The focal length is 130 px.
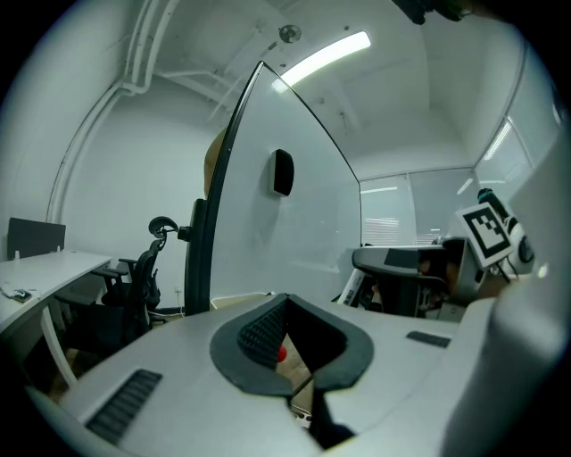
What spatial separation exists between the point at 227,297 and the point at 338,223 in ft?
1.972

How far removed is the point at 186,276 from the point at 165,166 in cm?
198.6

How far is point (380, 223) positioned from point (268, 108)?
236.9 cm

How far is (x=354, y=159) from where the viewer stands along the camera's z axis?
2448 millimetres

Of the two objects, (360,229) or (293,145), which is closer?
(293,145)

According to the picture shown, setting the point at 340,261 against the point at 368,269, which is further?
the point at 340,261

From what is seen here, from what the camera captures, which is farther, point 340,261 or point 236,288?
point 340,261

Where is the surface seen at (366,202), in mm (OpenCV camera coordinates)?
(1467, -474, 2203)

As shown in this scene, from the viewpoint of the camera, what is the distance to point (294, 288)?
377mm

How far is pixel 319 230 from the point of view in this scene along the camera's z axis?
500 mm

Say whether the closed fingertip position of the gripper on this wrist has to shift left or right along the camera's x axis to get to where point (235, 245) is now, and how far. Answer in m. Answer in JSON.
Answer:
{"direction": "left", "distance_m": 0.101}

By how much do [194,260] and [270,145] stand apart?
315 millimetres

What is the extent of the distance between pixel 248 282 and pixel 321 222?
0.357 m

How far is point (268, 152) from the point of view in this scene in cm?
31.2

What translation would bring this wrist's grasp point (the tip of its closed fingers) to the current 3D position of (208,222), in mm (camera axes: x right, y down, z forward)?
(-135, -63, 96)

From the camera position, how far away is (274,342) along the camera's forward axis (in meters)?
0.078

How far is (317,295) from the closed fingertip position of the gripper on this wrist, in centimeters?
44.2

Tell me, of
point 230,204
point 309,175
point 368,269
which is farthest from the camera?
point 309,175

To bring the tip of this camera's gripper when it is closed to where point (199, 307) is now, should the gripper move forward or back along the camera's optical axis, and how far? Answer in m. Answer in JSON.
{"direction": "forward", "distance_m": 0.069}

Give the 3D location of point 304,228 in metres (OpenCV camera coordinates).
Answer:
(0.062, -0.001, 0.422)

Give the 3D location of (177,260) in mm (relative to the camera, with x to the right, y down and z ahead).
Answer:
(-1429, 427, 1498)

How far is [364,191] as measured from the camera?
7.396ft

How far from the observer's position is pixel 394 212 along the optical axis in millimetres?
1863

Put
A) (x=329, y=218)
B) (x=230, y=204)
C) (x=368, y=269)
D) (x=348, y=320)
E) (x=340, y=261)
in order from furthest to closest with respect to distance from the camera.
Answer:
(x=340, y=261) → (x=329, y=218) → (x=230, y=204) → (x=368, y=269) → (x=348, y=320)

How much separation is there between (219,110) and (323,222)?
109.48 inches

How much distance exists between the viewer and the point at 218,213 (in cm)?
22.2

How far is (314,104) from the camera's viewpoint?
2.002m
